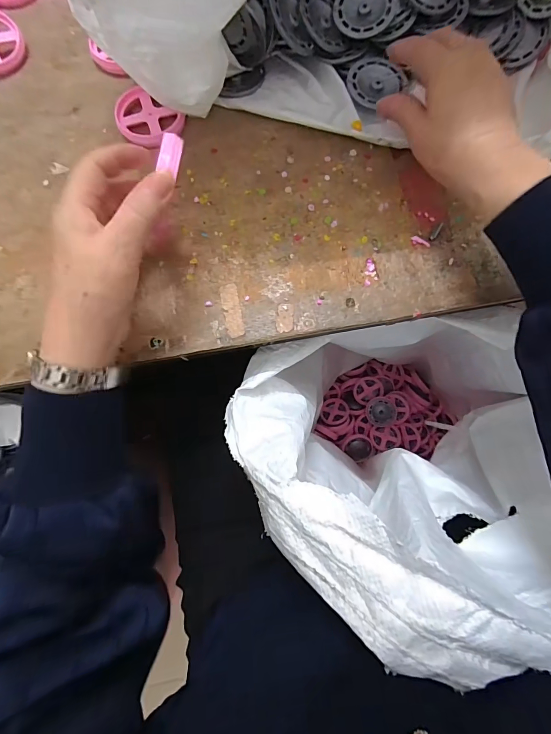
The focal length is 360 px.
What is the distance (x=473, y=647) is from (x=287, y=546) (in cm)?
12.0

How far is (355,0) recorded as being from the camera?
1.084 ft

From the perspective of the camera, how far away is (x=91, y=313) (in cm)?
22.0

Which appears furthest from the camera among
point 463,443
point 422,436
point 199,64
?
point 422,436

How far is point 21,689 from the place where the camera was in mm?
208

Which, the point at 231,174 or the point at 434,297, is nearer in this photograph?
the point at 434,297

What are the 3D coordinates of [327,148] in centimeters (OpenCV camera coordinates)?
(5.0, -21.0, 33.9)

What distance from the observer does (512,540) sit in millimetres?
330

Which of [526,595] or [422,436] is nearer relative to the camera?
[526,595]

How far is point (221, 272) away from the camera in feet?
1.03

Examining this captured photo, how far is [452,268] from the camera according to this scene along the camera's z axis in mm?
310

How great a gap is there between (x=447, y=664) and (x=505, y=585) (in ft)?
0.43

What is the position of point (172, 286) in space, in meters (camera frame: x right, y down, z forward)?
(-0.088, -0.069, 0.312)

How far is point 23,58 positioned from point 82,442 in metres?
0.41

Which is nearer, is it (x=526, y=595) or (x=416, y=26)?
(x=526, y=595)

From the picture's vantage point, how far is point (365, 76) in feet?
1.10

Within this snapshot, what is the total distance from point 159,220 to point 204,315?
0.331ft

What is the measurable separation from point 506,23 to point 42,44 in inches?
18.49

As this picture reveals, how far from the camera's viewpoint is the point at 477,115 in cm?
23.8

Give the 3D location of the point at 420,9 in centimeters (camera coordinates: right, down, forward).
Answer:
(13.7, -33.9, 32.6)

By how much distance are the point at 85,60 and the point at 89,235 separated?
0.969 feet

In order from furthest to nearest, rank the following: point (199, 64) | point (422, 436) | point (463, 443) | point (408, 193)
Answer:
point (422, 436), point (463, 443), point (408, 193), point (199, 64)

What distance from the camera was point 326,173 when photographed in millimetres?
334
